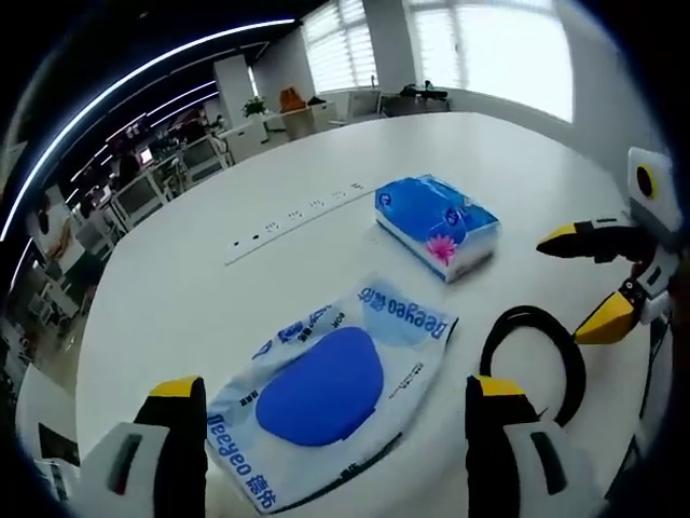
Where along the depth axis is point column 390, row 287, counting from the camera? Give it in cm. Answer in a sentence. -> Measured from the camera, point column 390, row 287 is 21.0 cm away.
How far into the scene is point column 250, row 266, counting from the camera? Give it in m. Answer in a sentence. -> Point column 250, row 266 lies at roughly 0.289 m from the camera.
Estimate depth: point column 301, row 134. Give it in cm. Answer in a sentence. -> The distance between the lens and point column 301, row 134 is 282.6 cm.
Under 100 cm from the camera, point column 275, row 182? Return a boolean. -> true
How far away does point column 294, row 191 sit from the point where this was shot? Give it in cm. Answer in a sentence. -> The camera sees point column 294, row 191 at a depth of 42.4 cm.
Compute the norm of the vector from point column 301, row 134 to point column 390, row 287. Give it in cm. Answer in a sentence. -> As the crow flies, point column 301, row 134 to point column 390, row 287 is 338.4 cm.
